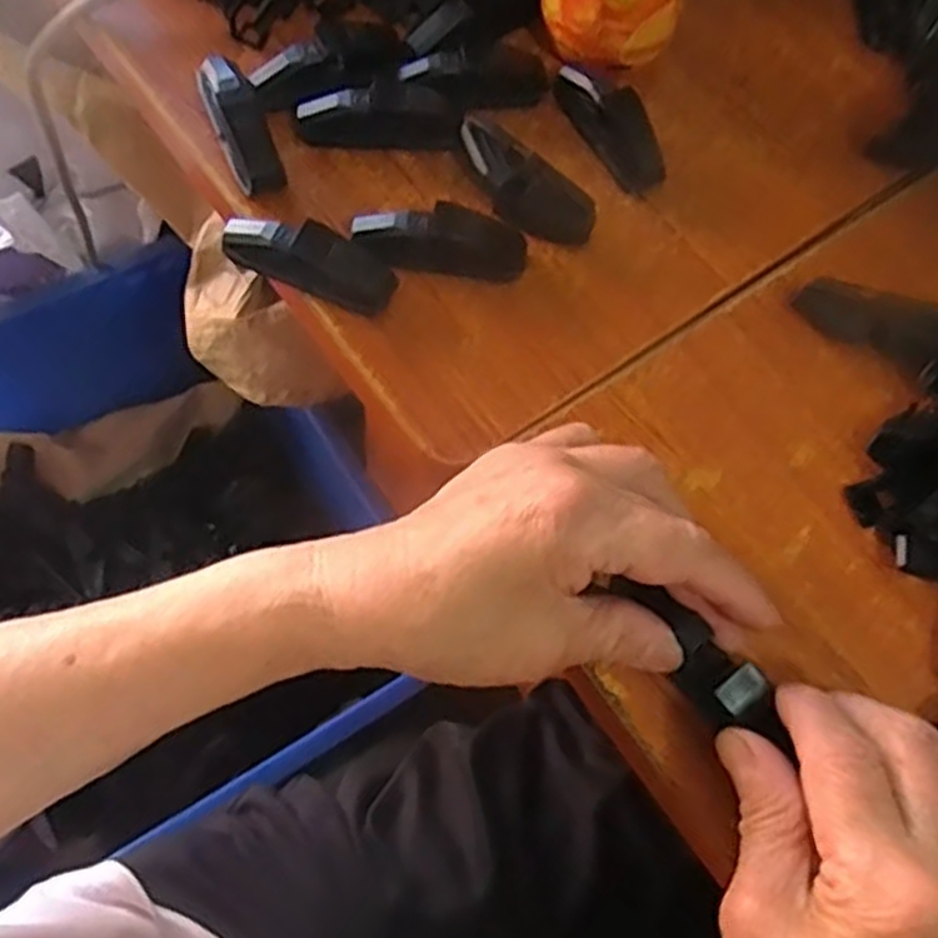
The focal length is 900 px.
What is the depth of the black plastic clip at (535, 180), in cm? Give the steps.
Edge pixels: (460, 137), (589, 239)
Real span ~ 7.3 cm
Apparent span = sqrt((589 - 460)**2 + (239 - 137)**2) = 164 px
Depth = focal length * real span / apparent span = 900 * 7.3 / 164 = 40.1 cm
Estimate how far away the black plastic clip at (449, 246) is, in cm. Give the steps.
Edge pixels: (350, 226), (527, 250)
Real span ~ 7.6 cm
Apparent span = sqrt((527 - 350)**2 + (250 - 226)**2) = 179 px
Depth = focal length * real span / apparent span = 900 * 7.6 / 179 = 38.2 cm
